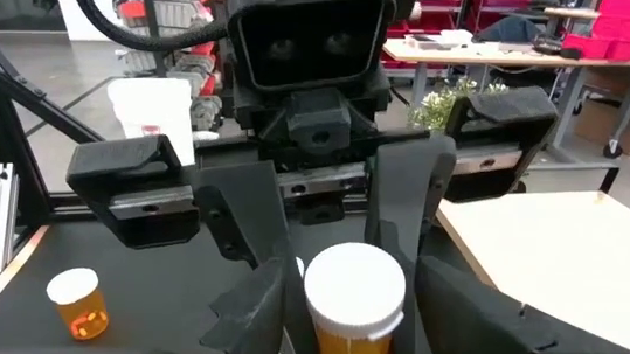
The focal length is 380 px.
Please work out how wide the white cap seen at (354, 279) is. (in inches)
around 1.0 inches

how far between the tiny translucent orange pill bottle seen at (74, 293) and the white cap seen at (354, 279)
(in inches)
around 15.1 inches

Estimate the camera's range to the white cap seen at (354, 279). (in inches)
around 3.9 inches

